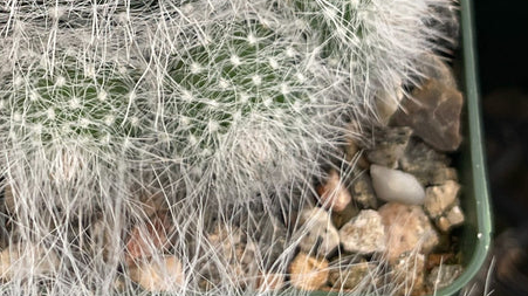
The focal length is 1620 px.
(1) How distant is the small pebble at <434, 109> from the dark green plastic pot at <463, 68>?
Solution: 0.7 centimetres.
(2) Give the depth of the small pebble at <434, 109> relative to the camera.
Solution: 19.3 centimetres.
(3) Depth of the dark green plastic pot at <463, 68> from the viewer?
Solution: 19.7 centimetres.
(4) The point at <183, 102> from the point at <384, 200>, distance?
Solution: 3.0 centimetres.
(5) Give the depth of the point at <183, 102> relative to the camera.
Solution: 17.8 centimetres.
(6) Let me know the depth of the point at <384, 200>.
Solution: 19.1 centimetres.
(7) Can you tell how far the point at <452, 206> is from the camera?
Solution: 19.0 centimetres.
(8) I want to know how far the point at <390, 111> is from the camera.
Solution: 19.2 centimetres.
